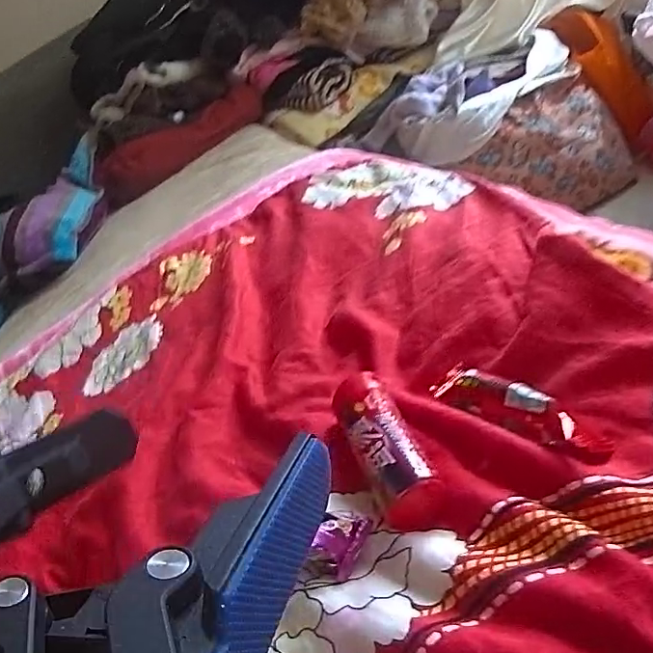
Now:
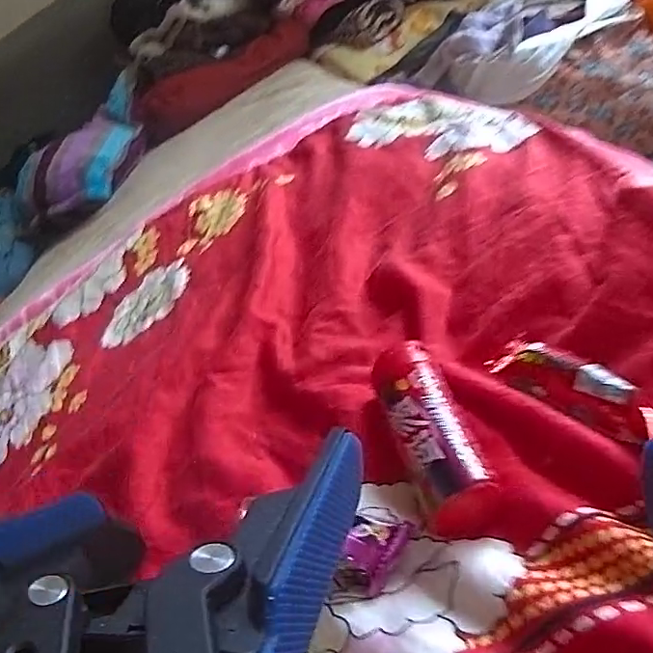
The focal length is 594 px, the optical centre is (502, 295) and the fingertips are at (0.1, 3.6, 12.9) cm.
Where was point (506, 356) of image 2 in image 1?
[447, 382]
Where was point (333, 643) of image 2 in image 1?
[308, 622]
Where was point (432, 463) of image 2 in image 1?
[385, 467]
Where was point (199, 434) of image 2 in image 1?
[183, 463]
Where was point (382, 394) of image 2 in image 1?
[342, 417]
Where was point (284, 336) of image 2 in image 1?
[254, 376]
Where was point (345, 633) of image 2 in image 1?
[319, 611]
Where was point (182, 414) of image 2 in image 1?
[167, 448]
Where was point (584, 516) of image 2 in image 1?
[513, 503]
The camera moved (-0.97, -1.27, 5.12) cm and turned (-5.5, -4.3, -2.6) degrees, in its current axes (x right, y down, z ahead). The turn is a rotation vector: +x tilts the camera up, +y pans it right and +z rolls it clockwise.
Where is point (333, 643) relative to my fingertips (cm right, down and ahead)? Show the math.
Same point in image 1: (308, 622)
Lens distortion: large, but it has little effect on this depth
Corrected for the turn = (308, 622) rotated by (5.5, 4.3, 2.6) degrees = (351, 538)
Shift in y = 538 − 643 = -105 px
Pixels from centre = 538 − 295 = 243 px
Depth = (focal length × move down − pixels from centre × move ahead) / shift = (594 × (-1.27) − 243 × 5.12) / (-105) = (-754.38 − 1244.16) / (-105) = -1998.54 / (-105) = 19.0 cm
Right of the camera ≈ -6.4 cm
Down from the camera ≈ 13.2 cm
Offset = (right, down, depth) − fingertips = (-6.4, 13.2, 19.0) − (0.1, 3.6, 12.9) = (-6.5, 9.6, 6.1) cm
If I closed now, would that point be between the fingertips? no
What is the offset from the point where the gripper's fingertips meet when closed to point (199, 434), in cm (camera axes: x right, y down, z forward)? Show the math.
Same point in image 1: (183, 463)
Lens distortion: too large to triangulate
Depth ≈ 28.0 cm
Right of the camera ≈ -16.2 cm
Down from the camera ≈ 7.4 cm
Offset = (right, down, depth) − fingertips = (-16.2, 7.4, 28.0) − (0.1, 3.6, 12.9) = (-16.3, 3.8, 15.1) cm
If I closed now, would that point be between the fingertips? no
